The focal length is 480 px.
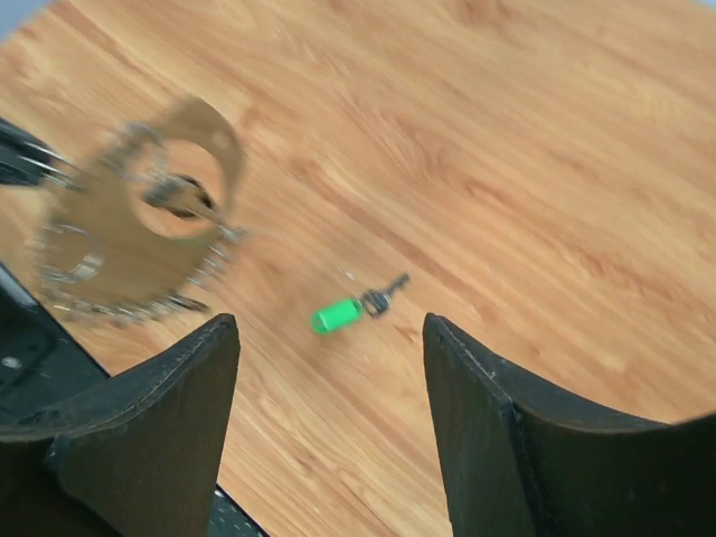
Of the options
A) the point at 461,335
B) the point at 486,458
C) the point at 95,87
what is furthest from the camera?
the point at 95,87

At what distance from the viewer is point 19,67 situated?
1.759 ft

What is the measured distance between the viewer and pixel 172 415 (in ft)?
0.29

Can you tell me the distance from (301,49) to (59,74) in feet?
0.93

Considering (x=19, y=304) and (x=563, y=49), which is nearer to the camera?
(x=19, y=304)

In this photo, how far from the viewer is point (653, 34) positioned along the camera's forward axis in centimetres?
53.8

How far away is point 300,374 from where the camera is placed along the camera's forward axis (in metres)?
0.42

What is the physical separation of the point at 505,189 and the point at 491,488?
0.43 m

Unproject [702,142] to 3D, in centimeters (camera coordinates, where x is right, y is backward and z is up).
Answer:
(34.2, -49.3, 12.5)

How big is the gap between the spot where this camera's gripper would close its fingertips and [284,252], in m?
0.32

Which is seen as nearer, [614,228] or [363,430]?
[363,430]

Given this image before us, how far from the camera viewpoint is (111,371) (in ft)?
1.39

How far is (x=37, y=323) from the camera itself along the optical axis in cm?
43.2

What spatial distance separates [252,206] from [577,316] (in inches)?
12.62

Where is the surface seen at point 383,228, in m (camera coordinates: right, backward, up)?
(0.024, -0.465, 0.038)

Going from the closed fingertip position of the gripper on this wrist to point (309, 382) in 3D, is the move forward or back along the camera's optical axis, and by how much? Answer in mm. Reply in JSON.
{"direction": "forward", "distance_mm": 271}

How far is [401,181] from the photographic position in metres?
0.48

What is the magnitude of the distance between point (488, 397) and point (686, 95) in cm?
56.8

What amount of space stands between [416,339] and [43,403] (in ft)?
1.11

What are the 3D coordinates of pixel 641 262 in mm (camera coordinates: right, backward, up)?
(259, -452, 6)

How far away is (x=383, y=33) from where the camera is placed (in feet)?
1.78

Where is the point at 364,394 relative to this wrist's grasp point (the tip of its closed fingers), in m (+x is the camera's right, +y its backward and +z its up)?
(0.019, -0.267, -0.091)

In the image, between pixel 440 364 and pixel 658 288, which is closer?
pixel 440 364

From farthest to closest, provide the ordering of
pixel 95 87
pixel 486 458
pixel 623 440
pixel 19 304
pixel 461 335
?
pixel 95 87 → pixel 19 304 → pixel 461 335 → pixel 486 458 → pixel 623 440

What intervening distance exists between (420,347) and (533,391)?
1.138 feet

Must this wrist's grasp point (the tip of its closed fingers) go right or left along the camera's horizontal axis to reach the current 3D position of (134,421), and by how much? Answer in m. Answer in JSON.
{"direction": "left", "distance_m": 0.019}

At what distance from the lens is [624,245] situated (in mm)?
458
